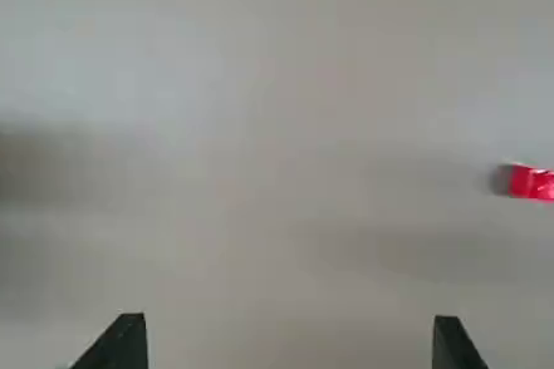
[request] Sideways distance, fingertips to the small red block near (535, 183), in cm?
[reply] It comes to 22.4 cm to the right.
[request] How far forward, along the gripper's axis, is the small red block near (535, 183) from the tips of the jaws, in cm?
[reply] Looks like 34.5 cm.
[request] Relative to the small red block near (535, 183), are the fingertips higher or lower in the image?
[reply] The fingertips are lower in the image.
